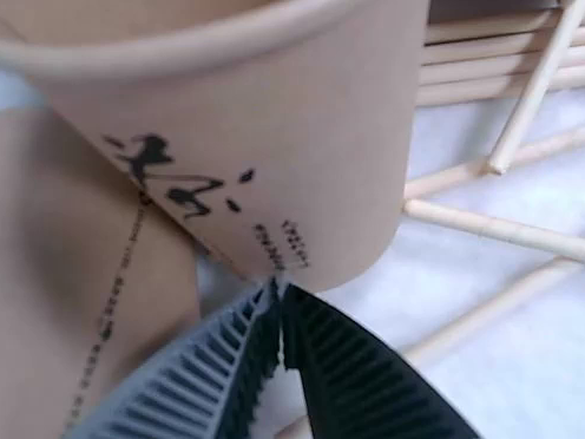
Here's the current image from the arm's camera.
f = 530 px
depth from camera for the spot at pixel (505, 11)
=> 15cm
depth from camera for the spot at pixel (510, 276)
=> 14cm
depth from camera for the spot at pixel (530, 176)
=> 14cm
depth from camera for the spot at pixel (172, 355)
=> 10cm
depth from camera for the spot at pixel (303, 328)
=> 11cm
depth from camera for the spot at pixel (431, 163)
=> 15cm
